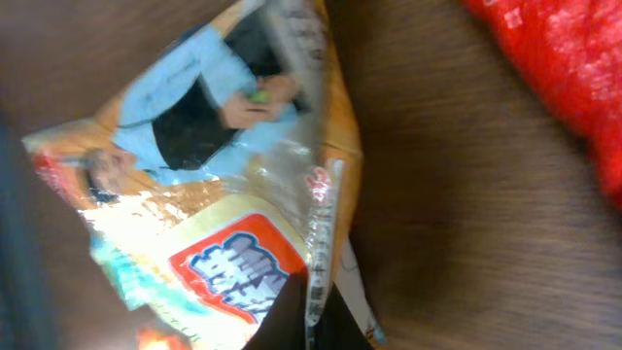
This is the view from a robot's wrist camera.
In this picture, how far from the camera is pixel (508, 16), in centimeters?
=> Estimated at 7.8 centimeters.
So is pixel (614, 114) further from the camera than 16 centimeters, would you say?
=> no
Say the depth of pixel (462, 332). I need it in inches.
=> Its depth is about 4.0 inches.
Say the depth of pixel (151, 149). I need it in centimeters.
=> About 9.3 centimeters.
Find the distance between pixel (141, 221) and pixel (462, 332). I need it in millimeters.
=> Around 110 millimeters, point to point.
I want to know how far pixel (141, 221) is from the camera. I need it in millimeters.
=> Depth: 101 millimeters.
